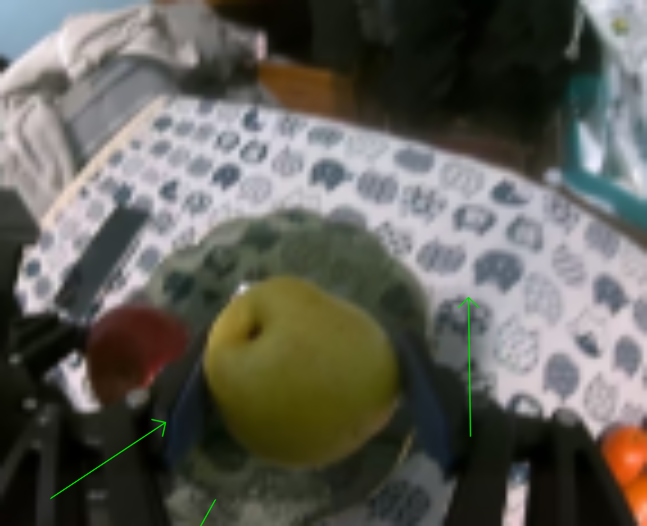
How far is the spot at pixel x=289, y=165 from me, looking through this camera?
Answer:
The spot at pixel x=289, y=165 sits about 35 cm away.
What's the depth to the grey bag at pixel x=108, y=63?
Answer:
Around 38 cm.
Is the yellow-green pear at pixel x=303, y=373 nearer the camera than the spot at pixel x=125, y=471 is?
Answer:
No
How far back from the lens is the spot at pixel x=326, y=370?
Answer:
The spot at pixel x=326, y=370 sits about 9 cm away.
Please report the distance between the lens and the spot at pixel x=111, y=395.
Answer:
Somewhere near 14 cm.
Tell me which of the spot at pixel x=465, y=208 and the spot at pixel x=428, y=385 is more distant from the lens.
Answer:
It's the spot at pixel x=465, y=208.
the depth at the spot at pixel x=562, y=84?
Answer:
The spot at pixel x=562, y=84 sits about 36 cm away.
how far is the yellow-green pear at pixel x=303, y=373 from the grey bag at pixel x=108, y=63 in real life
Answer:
Close to 58 cm.
